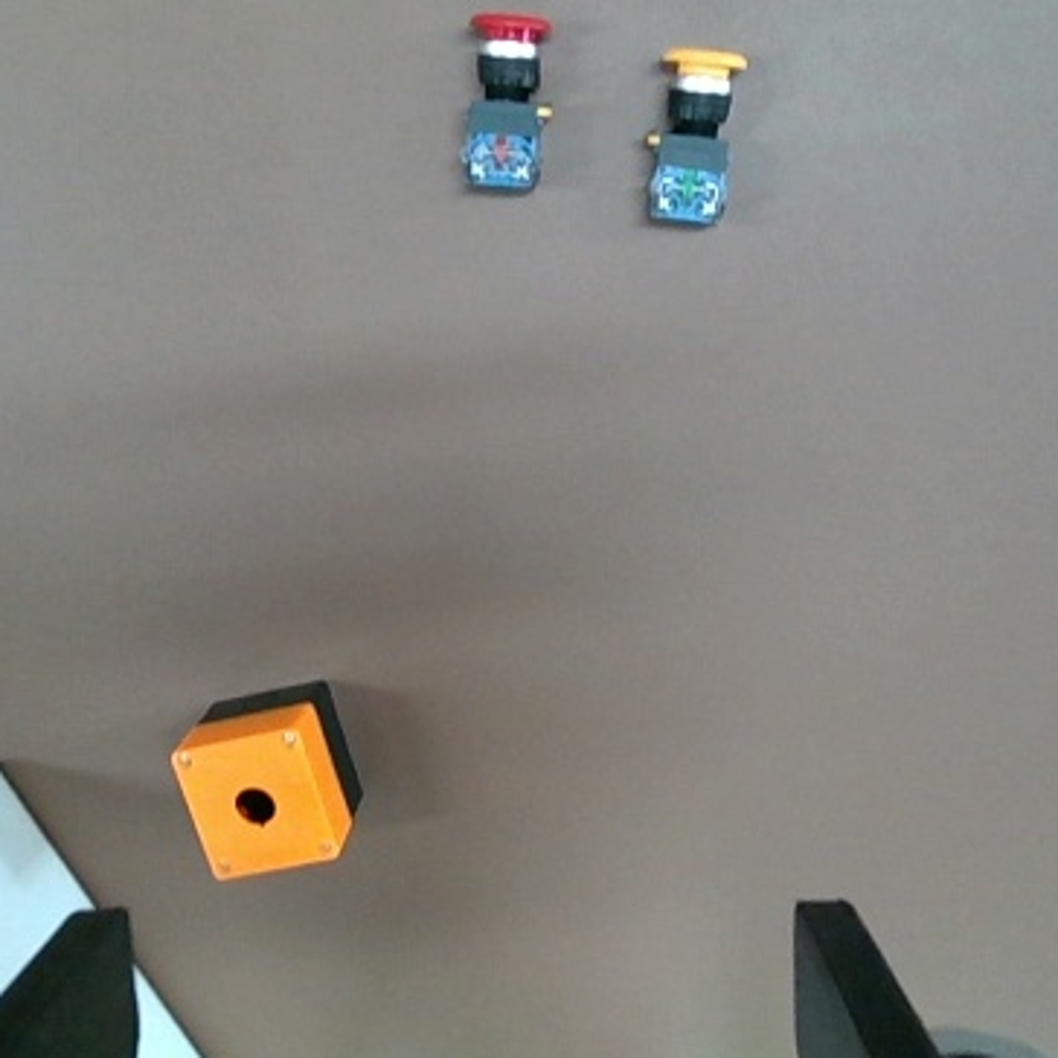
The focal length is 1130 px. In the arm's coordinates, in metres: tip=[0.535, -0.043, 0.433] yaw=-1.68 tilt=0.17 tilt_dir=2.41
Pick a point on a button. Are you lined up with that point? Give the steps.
Button: pixel (513, 97)
Going straight down, the gripper lands at: (592, 419)
Gap right in the picture ≈ -0.036 m
Gap up in the picture ≈ 0.157 m
Picture right, in the arm's axes = (cos(yaw), sin(yaw)) = (cos(-1.68), sin(-1.68)) = (-0.109, -0.994)
Picture up, in the arm's axes = (-sin(yaw), cos(yaw)) = (0.994, -0.109)
Move = gap right * picture right + gap up * picture up = -0.036 * (-0.109, -0.994) + 0.157 * (0.994, -0.109) = (0.160, 0.019) m
Target = tip + move = (0.535, -0.043) + (0.160, 0.019) = (0.695, -0.024) m
Distance to move = sqrt(0.160^2 + 0.019^2) = 0.161 m
Lined up (within 0.02 m)? 0.161 >= 0.02, so no
